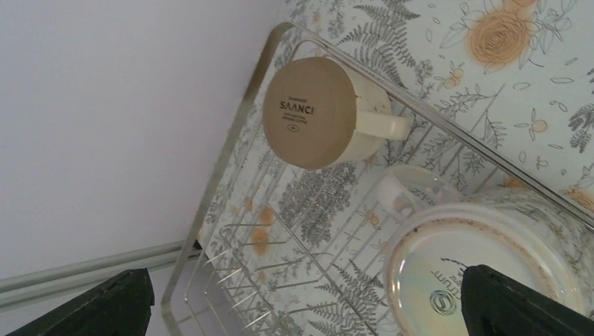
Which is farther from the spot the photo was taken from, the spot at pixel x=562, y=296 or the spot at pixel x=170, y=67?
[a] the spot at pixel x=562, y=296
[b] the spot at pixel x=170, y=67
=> [b] the spot at pixel x=170, y=67
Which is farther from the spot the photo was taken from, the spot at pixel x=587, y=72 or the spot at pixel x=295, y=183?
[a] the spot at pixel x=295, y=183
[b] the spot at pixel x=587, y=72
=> [a] the spot at pixel x=295, y=183
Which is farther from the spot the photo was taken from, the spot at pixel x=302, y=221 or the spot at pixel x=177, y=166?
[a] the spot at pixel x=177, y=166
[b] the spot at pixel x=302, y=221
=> [a] the spot at pixel x=177, y=166
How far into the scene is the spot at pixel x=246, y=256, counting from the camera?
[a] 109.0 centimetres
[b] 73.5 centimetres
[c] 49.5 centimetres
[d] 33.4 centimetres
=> [c] 49.5 centimetres
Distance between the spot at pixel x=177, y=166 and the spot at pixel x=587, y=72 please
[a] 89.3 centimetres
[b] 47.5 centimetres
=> [b] 47.5 centimetres
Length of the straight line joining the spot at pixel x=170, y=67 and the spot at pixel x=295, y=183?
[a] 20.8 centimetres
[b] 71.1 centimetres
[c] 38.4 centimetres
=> [a] 20.8 centimetres
